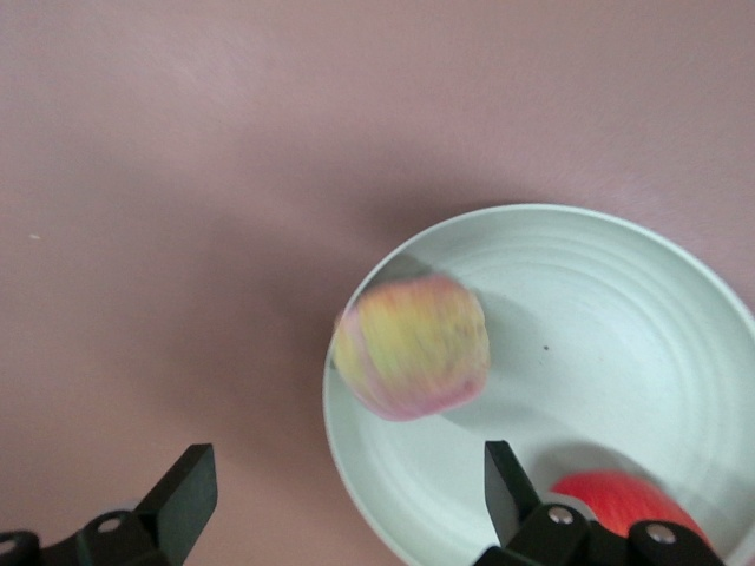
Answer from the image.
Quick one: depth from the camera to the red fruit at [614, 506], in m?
0.198m from the camera.
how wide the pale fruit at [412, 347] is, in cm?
It measures about 8.0cm.
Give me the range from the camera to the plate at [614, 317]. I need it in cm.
23.3cm, roughly.
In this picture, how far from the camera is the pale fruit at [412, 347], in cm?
Somewhere near 21.4cm.
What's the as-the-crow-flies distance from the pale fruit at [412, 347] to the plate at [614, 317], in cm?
Roughly 10.8cm in a straight line.
